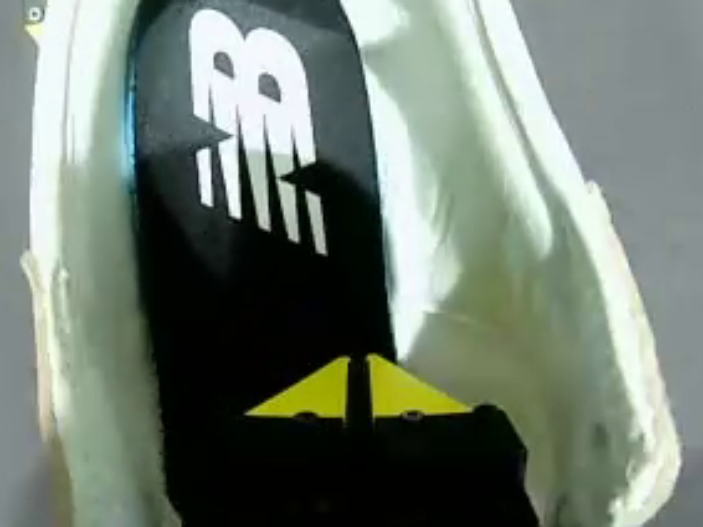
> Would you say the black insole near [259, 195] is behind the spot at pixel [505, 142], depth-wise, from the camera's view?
yes
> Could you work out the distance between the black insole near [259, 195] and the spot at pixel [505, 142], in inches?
2.3 in
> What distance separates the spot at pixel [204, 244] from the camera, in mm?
113 mm
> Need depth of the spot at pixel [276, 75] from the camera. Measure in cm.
11.3 cm
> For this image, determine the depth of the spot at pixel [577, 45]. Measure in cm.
16.1 cm
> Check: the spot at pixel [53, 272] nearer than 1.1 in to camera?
no
